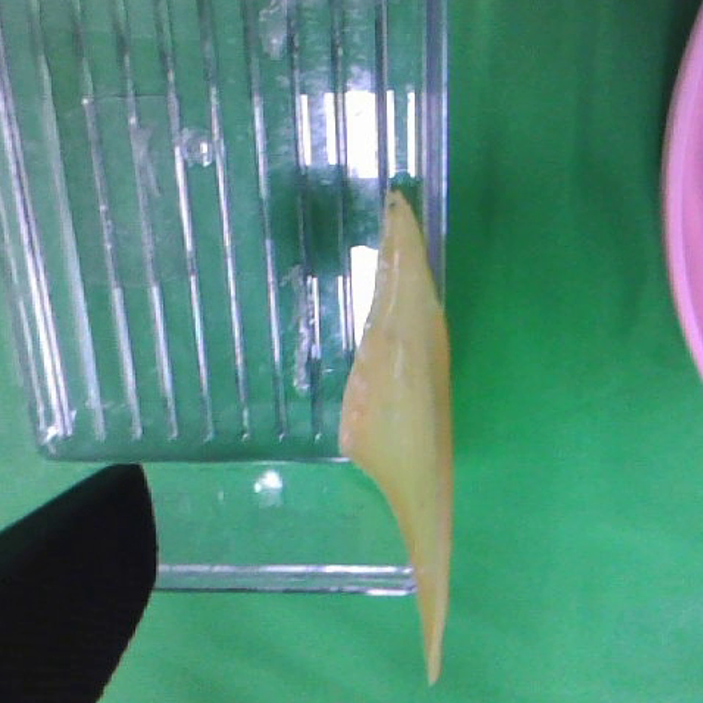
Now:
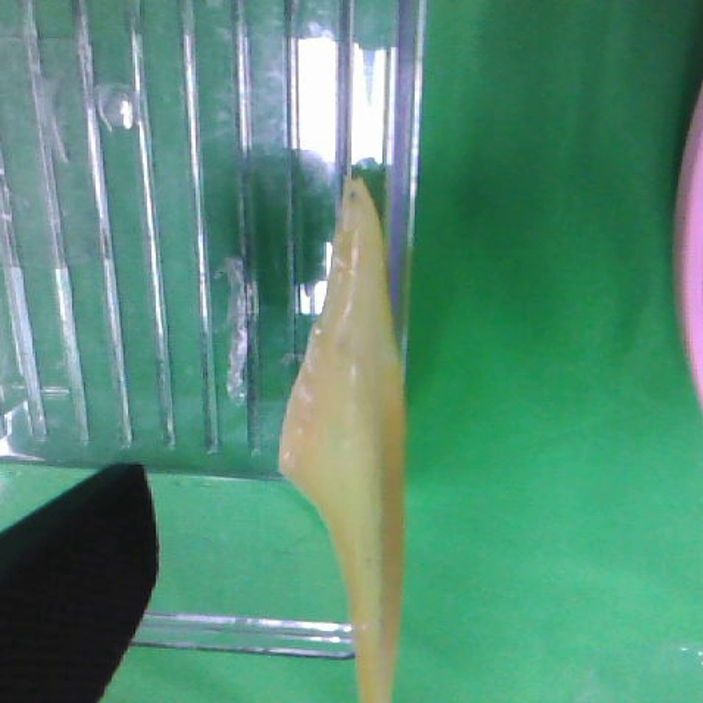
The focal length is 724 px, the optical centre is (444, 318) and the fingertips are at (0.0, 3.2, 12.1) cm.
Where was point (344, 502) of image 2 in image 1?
[399, 472]
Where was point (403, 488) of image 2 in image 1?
[450, 457]
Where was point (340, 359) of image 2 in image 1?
[388, 349]
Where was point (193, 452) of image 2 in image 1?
[265, 439]
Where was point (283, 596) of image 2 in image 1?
[350, 550]
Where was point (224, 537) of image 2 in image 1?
[296, 507]
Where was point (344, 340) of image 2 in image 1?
[391, 332]
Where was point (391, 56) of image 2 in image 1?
[420, 88]
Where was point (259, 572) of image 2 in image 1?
[328, 533]
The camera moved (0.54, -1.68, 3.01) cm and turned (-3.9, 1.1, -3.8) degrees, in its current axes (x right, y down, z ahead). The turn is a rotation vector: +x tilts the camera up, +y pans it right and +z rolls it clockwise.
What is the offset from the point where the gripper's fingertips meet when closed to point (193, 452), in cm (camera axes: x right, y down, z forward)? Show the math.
Match in image 1: (265, 439)
Lens distortion: small
Corrected for the turn = (265, 439) rotated by (3.9, -1.1, 3.8) degrees = (246, 377)
Shift in y = 377 − 452 = -75 px
Pixels from centre = 377 − 318 = 59 px
Depth = (focal length × move down − pixels from centre × move ahead) / shift = (724 × (-1.68) − 59 × 3.01) / (-75) = (-1216.32 − 177.59) / (-75) = -1393.91 / (-75) = 18.6 cm
Right of the camera = (x − centre x) × depth / focal length = (193 − 444) × 18.6 / 724 = -6.4 cm
Down from the camera = (y − centre y) × depth / focal length = (452 − 318) × 18.6 / 724 = 3.4 cm
From the fingertips = (right, down, depth) − fingertips = (-6.4, 3.4, 18.6) − (0.0, 3.2, 12.1) = (-6.4, 0.2, 6.5) cm
Would closing now pinch that exact spot? no
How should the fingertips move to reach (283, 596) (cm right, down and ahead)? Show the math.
Match in image 1: (350, 550)
Lens distortion: small
Corrected for the turn = (350, 550) rotated by (3.9, -1.1, 3.8) degrees = (324, 490)
Shift in y = 490 − 596 = -106 px
Pixels from centre = 490 − 318 = 172 px
Depth = (focal length × move down − pixels from centre × move ahead) / shift = (724 × (-1.68) − 172 × 3.01) / (-106) = (-1216.32 − 517.72) / (-106) = -1734.04 / (-106) = 16.4 cm
Right of the camera = (x − centre x) × depth / focal length = (283 − 444) × 16.4 / 724 = -3.6 cm
Down from the camera = (y − centre y) × depth / focal length = (596 − 318) × 16.4 / 724 = 6.3 cm
From the fingertips = (right, down, depth) − fingertips = (-3.6, 6.3, 16.4) − (0.0, 3.2, 12.1) = (-3.6, 3.1, 4.3) cm
Would closing now pinch that exact spot? no
